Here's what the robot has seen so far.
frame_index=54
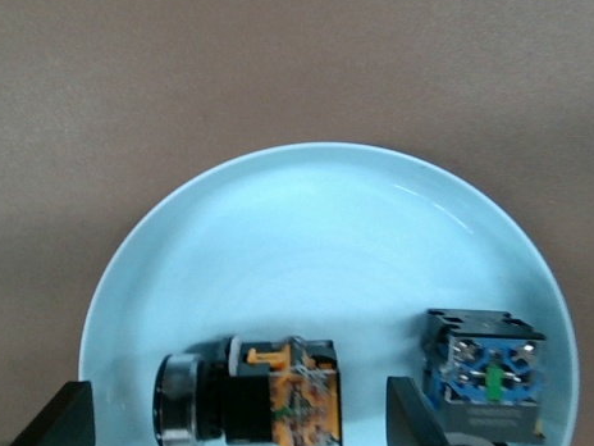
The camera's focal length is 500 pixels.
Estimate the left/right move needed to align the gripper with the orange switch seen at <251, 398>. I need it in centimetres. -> 0.2 to the right
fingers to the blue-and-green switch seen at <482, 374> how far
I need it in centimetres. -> 8.3
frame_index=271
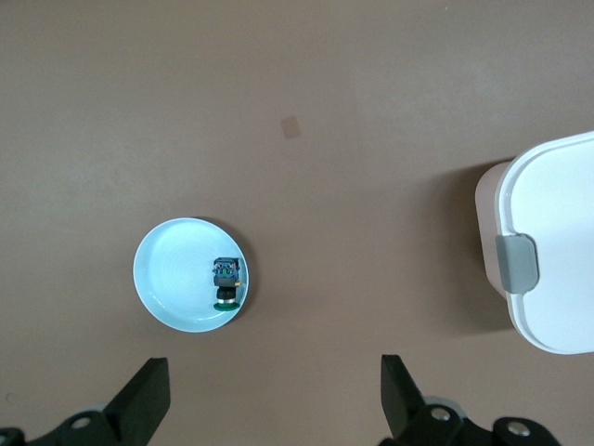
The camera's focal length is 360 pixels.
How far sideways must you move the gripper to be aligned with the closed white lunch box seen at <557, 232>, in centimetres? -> 27.8 to the right
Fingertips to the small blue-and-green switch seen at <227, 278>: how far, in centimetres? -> 39.2
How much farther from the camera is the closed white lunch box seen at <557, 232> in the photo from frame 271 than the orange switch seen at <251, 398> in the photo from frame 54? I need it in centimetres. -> 19.6
